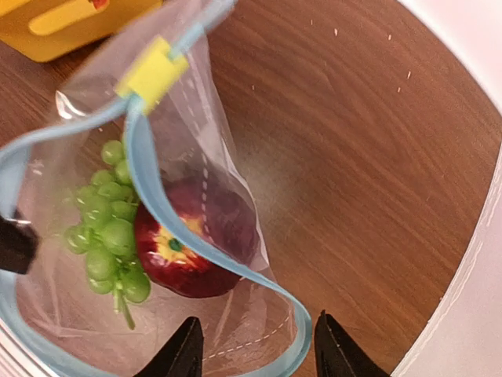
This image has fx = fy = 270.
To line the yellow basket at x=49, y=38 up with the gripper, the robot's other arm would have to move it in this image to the right.
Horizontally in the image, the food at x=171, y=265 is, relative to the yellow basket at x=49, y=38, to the right.
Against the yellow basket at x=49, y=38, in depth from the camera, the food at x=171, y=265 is closer.
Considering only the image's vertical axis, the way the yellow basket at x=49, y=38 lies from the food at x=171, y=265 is up.
